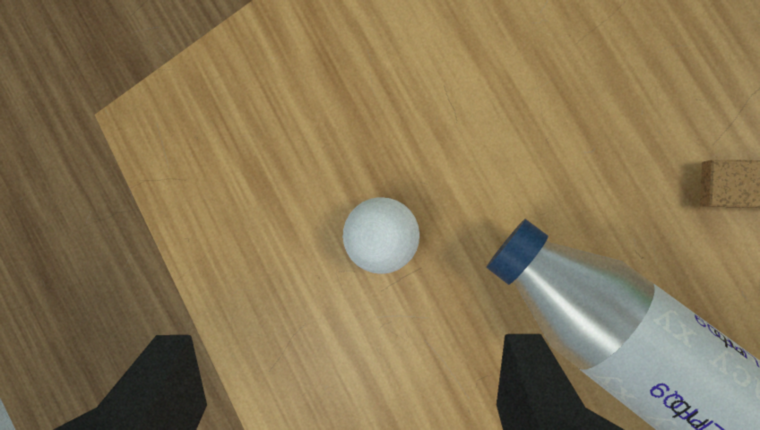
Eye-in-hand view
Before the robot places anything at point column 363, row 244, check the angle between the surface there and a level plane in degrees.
Approximately 16 degrees.
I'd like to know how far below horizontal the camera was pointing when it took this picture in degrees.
Approximately 76 degrees.
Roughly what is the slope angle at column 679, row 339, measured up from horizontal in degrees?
Approximately 29 degrees.
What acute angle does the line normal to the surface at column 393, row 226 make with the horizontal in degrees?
Approximately 54 degrees.
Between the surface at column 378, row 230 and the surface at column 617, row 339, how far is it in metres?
Approximately 0.113 metres.
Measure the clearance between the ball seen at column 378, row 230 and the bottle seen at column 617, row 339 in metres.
Approximately 0.036 metres.
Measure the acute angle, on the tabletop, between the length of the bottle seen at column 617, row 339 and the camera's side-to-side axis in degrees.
Approximately 37 degrees.
